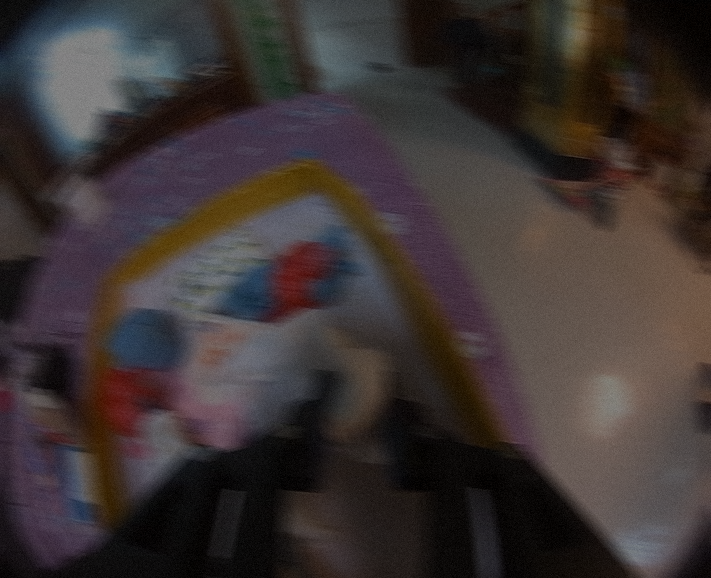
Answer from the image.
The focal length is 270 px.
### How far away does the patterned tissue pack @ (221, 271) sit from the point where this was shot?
16.6 centimetres

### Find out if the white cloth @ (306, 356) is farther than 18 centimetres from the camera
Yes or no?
no

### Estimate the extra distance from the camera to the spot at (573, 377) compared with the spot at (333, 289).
60.8 centimetres

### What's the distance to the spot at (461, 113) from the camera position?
188.0 centimetres

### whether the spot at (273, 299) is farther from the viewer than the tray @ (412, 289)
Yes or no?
yes

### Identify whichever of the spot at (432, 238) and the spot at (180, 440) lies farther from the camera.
the spot at (432, 238)

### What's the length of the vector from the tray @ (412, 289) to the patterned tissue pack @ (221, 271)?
12.3 centimetres

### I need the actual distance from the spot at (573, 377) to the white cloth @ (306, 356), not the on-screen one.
111.4 centimetres

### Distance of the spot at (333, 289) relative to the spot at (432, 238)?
9.0 centimetres

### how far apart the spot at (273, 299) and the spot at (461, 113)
268.3 centimetres

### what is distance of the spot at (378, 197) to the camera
22.0 centimetres

